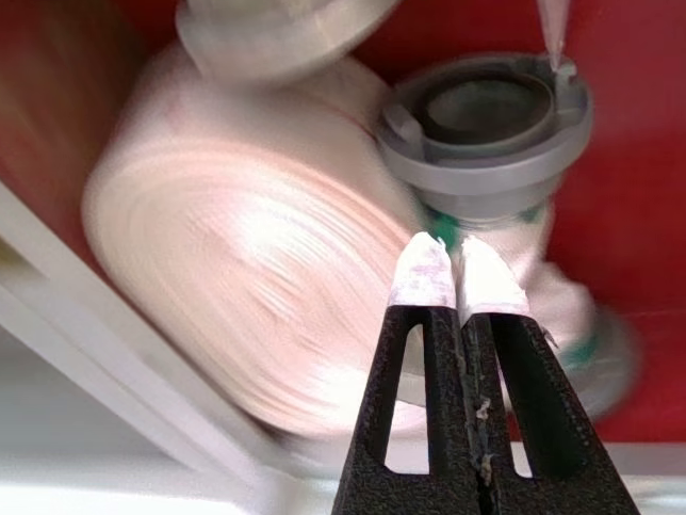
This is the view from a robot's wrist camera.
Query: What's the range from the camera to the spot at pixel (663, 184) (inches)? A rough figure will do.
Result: 17 inches.
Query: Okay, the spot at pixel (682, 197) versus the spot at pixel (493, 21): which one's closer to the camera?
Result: The spot at pixel (493, 21).
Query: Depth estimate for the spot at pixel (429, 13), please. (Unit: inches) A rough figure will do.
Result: 15 inches.
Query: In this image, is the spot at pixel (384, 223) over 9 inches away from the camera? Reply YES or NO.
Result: YES.
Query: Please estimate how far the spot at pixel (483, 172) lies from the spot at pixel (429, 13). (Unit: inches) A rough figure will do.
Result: 4 inches.
